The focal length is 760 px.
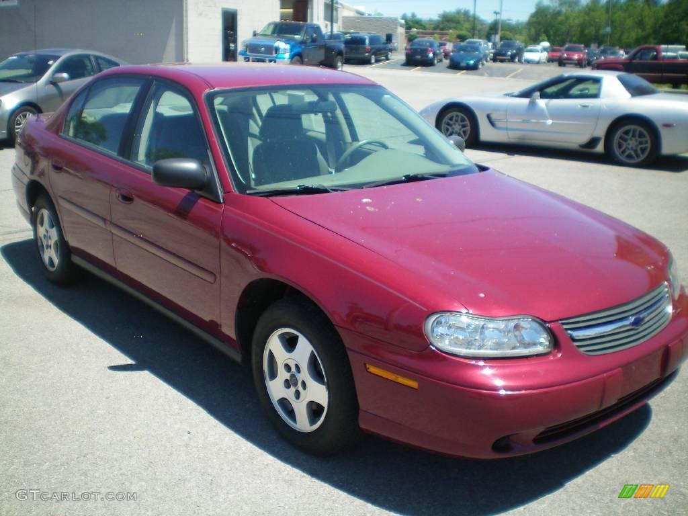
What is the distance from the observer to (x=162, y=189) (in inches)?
159

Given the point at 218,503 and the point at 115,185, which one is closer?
the point at 218,503

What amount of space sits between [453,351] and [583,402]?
1.77 ft

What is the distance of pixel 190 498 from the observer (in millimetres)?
3045

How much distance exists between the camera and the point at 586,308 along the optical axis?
2.95m

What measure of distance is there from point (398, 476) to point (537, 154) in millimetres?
9878

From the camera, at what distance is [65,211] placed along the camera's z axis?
502 centimetres

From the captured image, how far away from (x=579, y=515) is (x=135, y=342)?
2769 mm

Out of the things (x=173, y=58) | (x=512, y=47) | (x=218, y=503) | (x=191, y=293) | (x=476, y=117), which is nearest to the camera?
(x=218, y=503)

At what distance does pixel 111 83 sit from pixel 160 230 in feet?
4.85

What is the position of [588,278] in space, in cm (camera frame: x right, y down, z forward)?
(101, 8, 311)

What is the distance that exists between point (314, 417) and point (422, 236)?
0.92 metres

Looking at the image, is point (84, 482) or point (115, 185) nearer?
point (84, 482)

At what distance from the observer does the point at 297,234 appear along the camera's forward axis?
3.29 m

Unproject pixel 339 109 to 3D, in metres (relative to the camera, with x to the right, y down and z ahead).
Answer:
(-0.03, -0.87, 4.45)

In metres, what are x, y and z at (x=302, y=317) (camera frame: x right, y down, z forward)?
(-0.18, 0.25, 3.19)

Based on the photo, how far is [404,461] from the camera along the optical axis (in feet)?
11.1

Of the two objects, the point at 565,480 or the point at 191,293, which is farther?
the point at 191,293

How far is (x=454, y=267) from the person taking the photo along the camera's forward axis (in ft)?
9.98

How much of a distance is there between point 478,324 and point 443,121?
1038cm

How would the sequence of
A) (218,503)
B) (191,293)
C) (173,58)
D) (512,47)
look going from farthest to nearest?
(512,47) > (173,58) > (191,293) > (218,503)

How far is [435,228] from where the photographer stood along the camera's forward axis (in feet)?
11.2

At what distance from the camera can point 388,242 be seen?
3.20 metres
